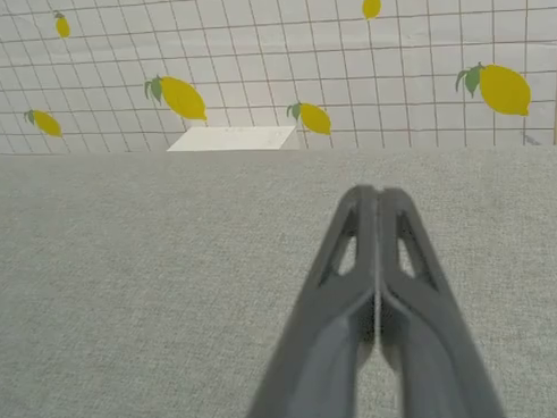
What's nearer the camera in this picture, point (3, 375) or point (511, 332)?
point (511, 332)
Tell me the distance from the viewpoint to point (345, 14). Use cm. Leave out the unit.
86.0
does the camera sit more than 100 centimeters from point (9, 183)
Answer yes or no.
no
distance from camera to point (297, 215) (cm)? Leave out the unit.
37.8
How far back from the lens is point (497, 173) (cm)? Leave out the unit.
37.7
